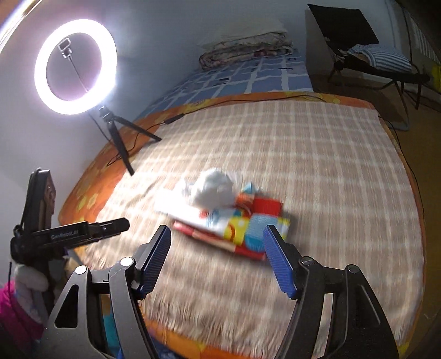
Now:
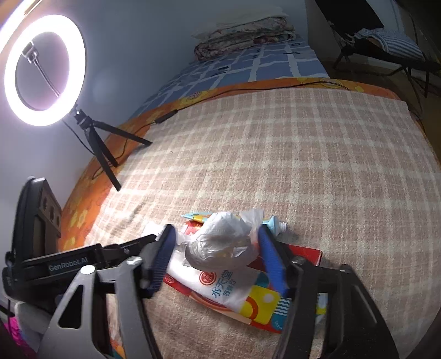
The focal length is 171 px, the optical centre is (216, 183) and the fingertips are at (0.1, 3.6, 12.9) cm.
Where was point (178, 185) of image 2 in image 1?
[185, 168]
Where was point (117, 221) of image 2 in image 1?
[132, 197]
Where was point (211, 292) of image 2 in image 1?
[206, 223]
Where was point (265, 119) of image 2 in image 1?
[253, 124]
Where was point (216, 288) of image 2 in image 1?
[210, 219]
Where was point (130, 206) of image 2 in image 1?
[144, 184]
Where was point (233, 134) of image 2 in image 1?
[228, 134]
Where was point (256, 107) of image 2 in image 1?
[247, 114]
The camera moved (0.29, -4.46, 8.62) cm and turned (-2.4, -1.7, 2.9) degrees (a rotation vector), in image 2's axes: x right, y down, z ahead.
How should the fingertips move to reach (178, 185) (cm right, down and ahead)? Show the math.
Same point in image 1: (185, 168)
Lens distortion: small
Corrected for the turn = (185, 168) rotated by (2.4, 1.7, -2.9) degrees = (189, 162)
Shift in y = 162 - 185 = -23 px
Pixels from centre = 162 - 183 = -21 px
Depth = (focal length * move down - pixels from centre * move ahead) / shift = (171 * (-4.46) - (-21) * 8.62) / (-23) = (-762.66 - (-181.02)) / (-23) = -581.64 / (-23) = 25.3 cm
Right of the camera ~ -5.8 cm
Down from the camera ~ 0.2 cm
From the fingertips = (right, down, depth) - fingertips = (-5.8, 0.2, 25.3) - (0.1, 3.6, 12.9) = (-5.9, -3.4, 12.4) cm
Between the fingers? no
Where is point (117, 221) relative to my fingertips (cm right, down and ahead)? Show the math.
Same point in image 1: (132, 197)
Lens distortion: too large to triangulate
Estimated depth ~ 26.3 cm
Right of the camera ~ -17.8 cm
Down from the camera ~ 6.8 cm
From the fingertips = (right, down, depth) - fingertips = (-17.8, 6.8, 26.3) - (0.1, 3.6, 12.9) = (-17.9, 3.2, 13.4) cm
Between the fingers? no
